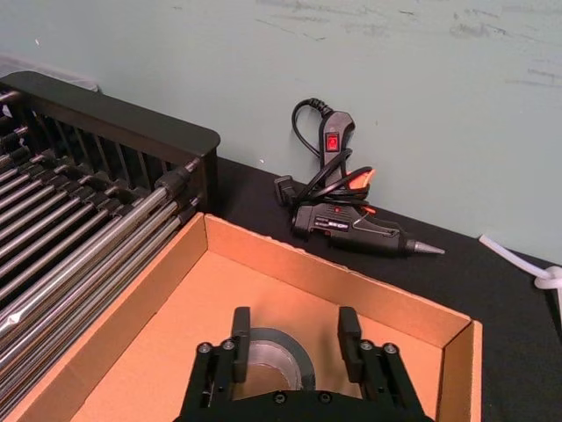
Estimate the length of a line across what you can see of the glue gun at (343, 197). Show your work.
Real span ≈ 7.8 cm
Opposite edges: (293, 232), (371, 178)
Span in the image = √((371 - 293)² + (232 - 178)²) = 95 px
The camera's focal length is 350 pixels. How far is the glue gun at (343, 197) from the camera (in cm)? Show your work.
Depth = focal length · real span / span in the image = 350 · 7.8 / 95 = 28.7 cm
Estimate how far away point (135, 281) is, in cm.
21.1
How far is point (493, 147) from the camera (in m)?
0.254
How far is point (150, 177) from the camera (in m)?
0.281
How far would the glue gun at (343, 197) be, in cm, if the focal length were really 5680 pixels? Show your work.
Depth = focal length · real span / span in the image = 5680 · 7.8 / 95 = 466.4 cm
